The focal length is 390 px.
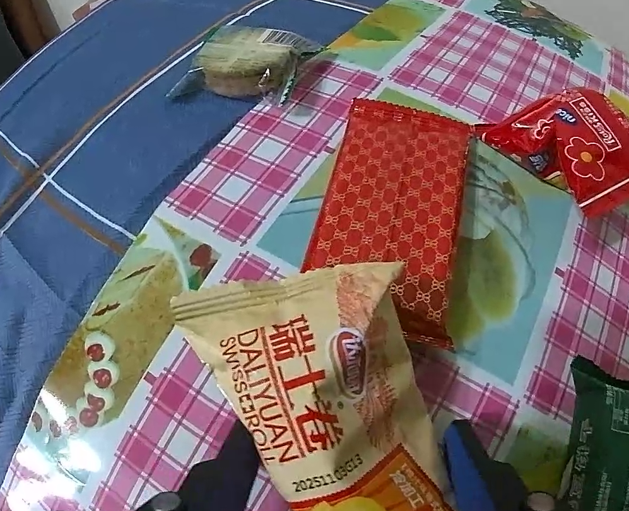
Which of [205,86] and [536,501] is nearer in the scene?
[536,501]

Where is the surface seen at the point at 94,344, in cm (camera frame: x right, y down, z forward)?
(-9.1, 3.2, 13.7)

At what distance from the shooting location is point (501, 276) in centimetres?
14.4

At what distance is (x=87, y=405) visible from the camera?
0.126m

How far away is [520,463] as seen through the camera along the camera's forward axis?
11.0cm

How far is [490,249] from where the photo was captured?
150 mm

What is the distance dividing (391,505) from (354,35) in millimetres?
250

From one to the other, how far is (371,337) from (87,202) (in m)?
0.158

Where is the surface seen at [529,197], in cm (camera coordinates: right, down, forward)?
(10.0, -3.1, 16.2)

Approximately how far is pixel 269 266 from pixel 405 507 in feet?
0.323

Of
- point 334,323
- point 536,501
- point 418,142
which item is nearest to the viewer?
point 536,501

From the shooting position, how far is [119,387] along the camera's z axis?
0.423 ft

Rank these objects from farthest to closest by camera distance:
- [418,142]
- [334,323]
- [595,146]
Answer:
[418,142] → [595,146] → [334,323]

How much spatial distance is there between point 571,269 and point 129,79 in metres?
0.275

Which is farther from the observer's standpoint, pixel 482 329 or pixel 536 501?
pixel 482 329

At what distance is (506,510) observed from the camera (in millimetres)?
60

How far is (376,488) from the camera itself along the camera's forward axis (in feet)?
0.263

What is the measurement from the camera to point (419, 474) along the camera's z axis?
0.088 meters

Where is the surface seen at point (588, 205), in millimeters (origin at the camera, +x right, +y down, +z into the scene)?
(101, -24, 119)

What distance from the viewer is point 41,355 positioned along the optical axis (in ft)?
0.445

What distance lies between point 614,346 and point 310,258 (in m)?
0.137

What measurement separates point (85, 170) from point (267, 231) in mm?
115
